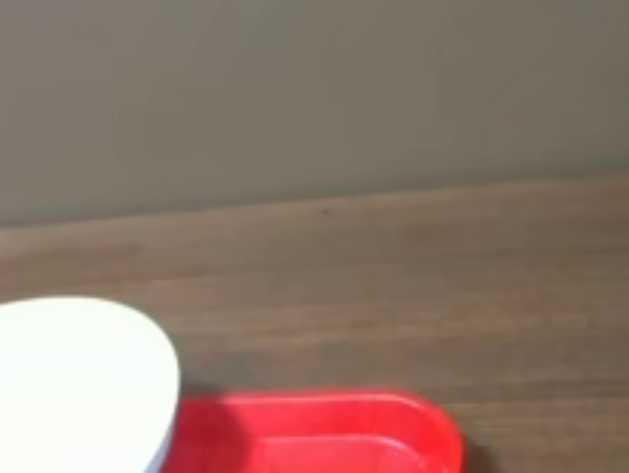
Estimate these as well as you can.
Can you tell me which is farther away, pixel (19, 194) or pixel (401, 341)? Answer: pixel (19, 194)
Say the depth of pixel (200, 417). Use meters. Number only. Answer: 0.443
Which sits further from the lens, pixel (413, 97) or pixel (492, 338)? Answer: pixel (413, 97)
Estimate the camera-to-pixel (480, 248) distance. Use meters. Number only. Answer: 0.543
